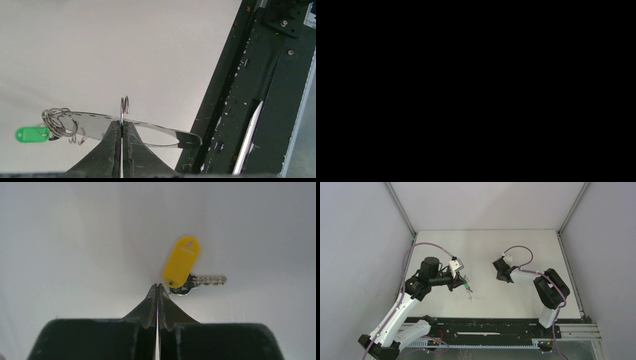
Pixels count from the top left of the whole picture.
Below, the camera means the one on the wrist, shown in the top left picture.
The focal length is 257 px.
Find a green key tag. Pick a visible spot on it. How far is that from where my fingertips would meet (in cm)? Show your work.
Where the fingertips would meet: at (122, 126), depth: about 14.9 cm
Green key tag: at (31, 134), depth: about 37.2 cm
Forward = object depth - fingertip depth = 37.2 - 14.9 = 22.3 cm
Right of the fingertips: about -13.4 cm
Down from the fingertips: about 3.9 cm
Total distance = sqrt(forward^2 + right^2 + down^2) = sqrt(22.3^2 + (-13.4)^2 + 3.9^2) = 26.3 cm
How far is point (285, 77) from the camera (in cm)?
43.3
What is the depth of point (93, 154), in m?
0.10
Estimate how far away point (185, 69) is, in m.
0.43
